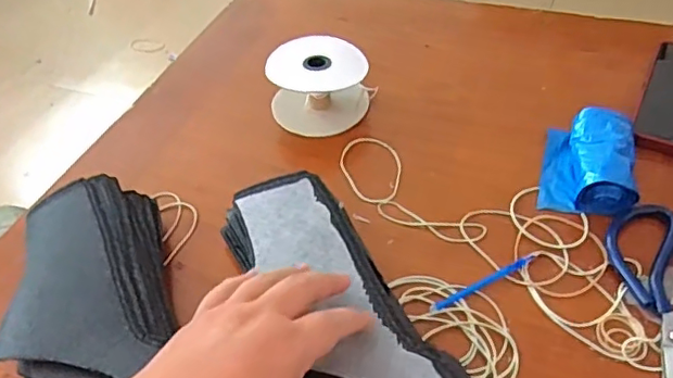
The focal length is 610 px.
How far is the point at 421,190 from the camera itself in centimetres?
55.7

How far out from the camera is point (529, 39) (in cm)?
70.9

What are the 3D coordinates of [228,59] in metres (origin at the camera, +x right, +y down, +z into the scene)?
(-0.127, -0.153, 0.721)

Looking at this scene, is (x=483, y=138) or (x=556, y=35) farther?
(x=556, y=35)

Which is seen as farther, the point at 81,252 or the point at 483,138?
the point at 483,138

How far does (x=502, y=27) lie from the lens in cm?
73.0

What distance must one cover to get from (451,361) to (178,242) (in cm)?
26.6

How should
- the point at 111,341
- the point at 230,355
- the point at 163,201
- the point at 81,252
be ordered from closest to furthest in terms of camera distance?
1. the point at 230,355
2. the point at 111,341
3. the point at 81,252
4. the point at 163,201

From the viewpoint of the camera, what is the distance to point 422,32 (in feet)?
2.414

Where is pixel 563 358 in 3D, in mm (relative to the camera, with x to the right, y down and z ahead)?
(162, 121, 436)

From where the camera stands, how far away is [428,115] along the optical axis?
2.060 ft

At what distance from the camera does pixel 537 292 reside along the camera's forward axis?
1.557 ft

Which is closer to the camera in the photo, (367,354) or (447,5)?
(367,354)

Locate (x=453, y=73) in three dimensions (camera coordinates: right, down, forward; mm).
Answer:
(130, -129, 681)

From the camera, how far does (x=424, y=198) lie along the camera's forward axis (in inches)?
21.68

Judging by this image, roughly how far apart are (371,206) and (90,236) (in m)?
0.236

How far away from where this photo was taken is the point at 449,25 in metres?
0.741

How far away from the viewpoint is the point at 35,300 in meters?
0.456

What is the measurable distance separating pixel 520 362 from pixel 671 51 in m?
0.415

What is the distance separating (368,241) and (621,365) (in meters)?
0.210

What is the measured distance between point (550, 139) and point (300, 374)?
0.367 meters

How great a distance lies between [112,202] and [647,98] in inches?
20.21

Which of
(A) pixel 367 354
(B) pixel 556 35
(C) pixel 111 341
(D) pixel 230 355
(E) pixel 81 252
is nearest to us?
(D) pixel 230 355
